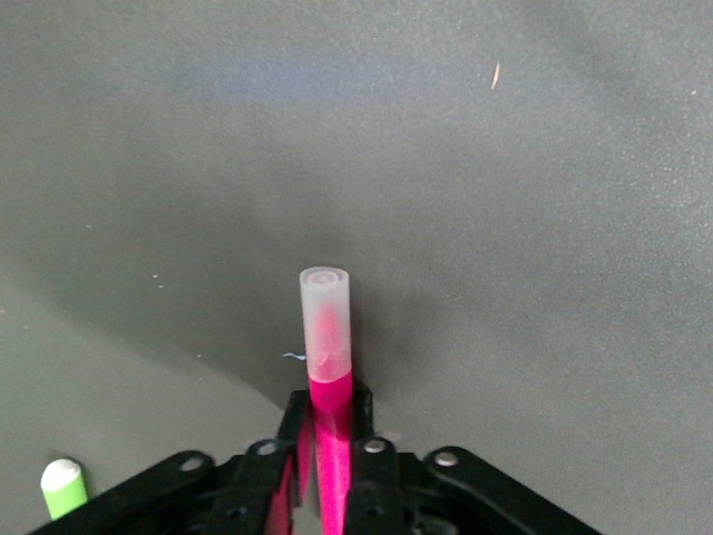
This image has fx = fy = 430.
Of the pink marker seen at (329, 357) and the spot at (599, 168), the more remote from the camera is the pink marker seen at (329, 357).
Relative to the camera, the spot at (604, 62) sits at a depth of 99 millimeters.
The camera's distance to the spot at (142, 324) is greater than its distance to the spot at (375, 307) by 22 millimeters.
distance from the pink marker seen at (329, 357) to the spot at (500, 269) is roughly 59 millimeters
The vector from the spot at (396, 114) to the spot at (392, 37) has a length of 18 millimeters.
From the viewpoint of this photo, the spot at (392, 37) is 105 millimeters away.
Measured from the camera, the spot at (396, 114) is 112 millimeters away.
